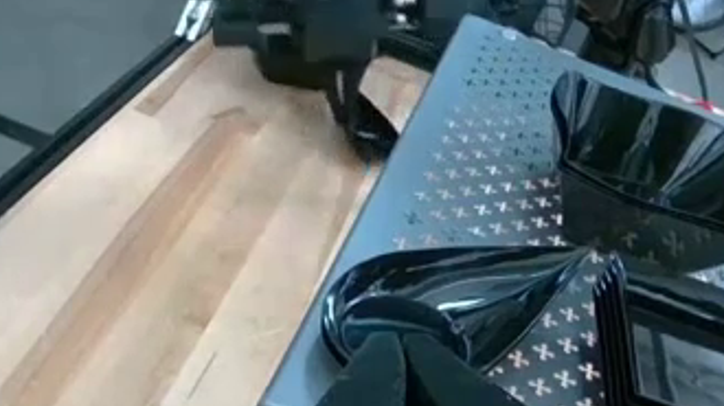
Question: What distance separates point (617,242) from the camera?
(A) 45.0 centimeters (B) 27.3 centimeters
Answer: (B) 27.3 centimeters

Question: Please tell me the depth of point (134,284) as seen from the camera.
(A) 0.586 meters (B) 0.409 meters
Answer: (B) 0.409 meters

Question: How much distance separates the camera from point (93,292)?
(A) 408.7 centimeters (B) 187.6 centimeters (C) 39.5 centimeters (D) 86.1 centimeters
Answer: (C) 39.5 centimeters

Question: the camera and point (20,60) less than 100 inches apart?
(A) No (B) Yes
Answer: (B) Yes

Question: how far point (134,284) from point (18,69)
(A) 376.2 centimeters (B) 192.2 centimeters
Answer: (B) 192.2 centimeters

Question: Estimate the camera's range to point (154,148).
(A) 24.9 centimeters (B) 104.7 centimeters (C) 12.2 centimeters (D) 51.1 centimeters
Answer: (D) 51.1 centimeters

